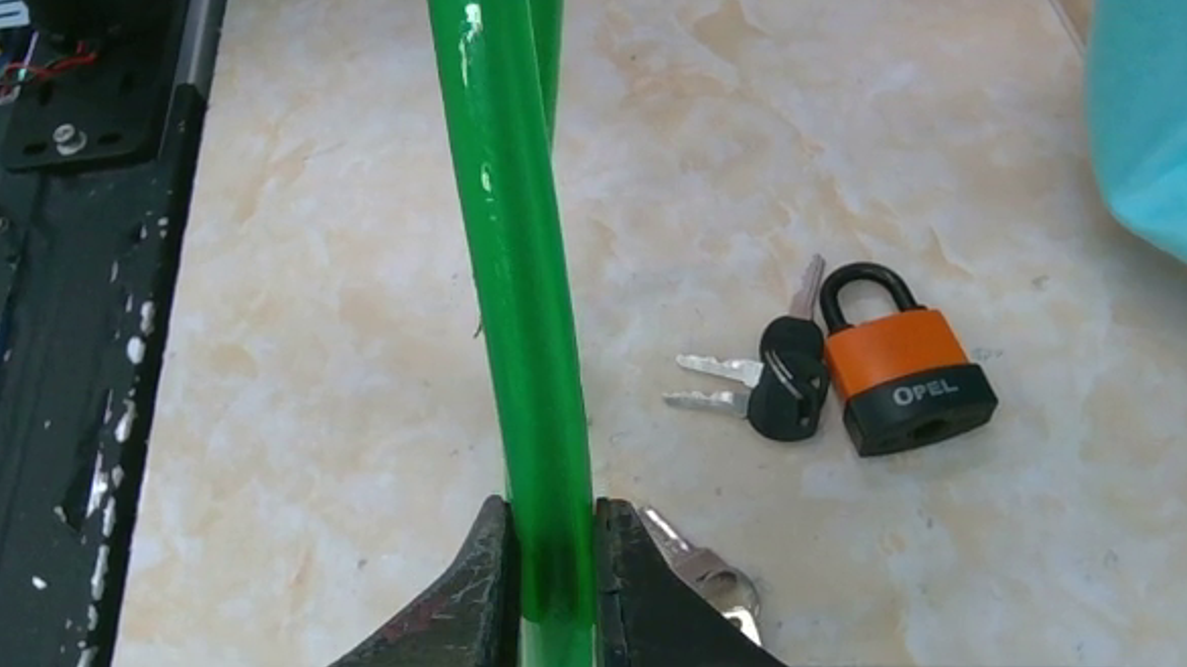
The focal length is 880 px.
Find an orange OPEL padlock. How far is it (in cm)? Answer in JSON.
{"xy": [916, 392], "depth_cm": 28.0}
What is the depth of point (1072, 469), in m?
0.288
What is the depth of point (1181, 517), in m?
0.277
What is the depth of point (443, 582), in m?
0.105
